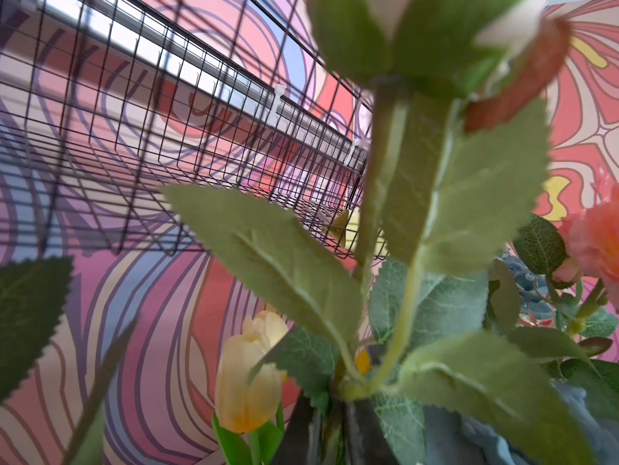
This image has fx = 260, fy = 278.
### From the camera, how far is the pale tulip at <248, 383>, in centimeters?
13.0 centimeters.

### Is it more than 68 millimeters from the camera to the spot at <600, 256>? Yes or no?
Yes.

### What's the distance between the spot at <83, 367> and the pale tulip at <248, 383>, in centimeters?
22.5 centimeters.

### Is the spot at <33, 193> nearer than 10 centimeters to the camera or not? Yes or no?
No.

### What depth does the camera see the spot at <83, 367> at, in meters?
0.259 meters.

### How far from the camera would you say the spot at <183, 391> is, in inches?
13.7 inches.

